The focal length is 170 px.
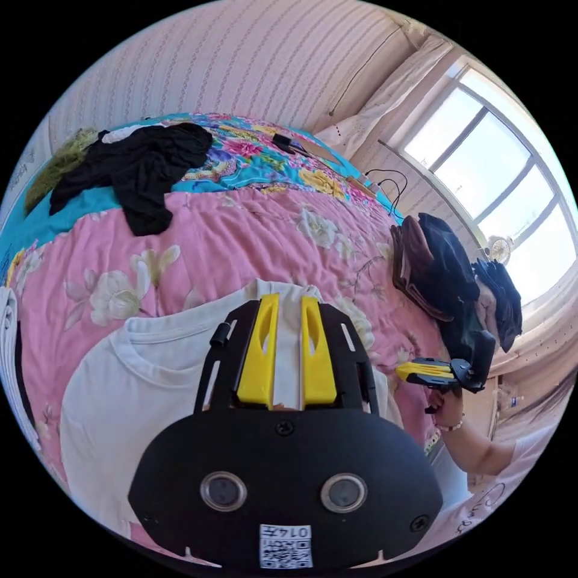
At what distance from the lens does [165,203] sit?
0.930ft

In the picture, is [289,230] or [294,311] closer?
[294,311]

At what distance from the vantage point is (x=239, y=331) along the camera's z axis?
8.8cm

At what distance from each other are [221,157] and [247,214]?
1.288ft

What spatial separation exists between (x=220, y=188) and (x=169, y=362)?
17.62 inches

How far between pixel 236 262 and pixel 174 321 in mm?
150

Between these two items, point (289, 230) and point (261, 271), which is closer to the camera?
point (261, 271)

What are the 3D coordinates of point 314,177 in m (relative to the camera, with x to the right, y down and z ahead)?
(0.107, -0.550, 0.683)

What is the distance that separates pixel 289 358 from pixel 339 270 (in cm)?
25.6

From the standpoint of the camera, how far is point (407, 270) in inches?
21.13

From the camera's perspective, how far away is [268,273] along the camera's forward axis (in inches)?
13.03

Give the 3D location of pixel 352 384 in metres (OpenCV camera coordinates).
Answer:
(0.026, 0.039, 0.064)

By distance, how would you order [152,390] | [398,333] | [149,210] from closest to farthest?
[152,390], [149,210], [398,333]

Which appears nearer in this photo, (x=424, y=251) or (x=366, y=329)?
(x=366, y=329)

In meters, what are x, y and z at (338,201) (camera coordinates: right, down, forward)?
(0.199, -0.400, 0.651)

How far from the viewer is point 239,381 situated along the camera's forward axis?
0.066 meters

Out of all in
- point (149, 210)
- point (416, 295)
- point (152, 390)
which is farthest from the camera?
point (416, 295)

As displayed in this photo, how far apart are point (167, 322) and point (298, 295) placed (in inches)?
9.13

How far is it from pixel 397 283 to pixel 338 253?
27.5cm

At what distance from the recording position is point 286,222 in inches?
16.08

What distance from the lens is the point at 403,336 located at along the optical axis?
0.425 metres

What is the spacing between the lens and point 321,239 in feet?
1.435

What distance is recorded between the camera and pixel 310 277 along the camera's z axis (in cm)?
37.2
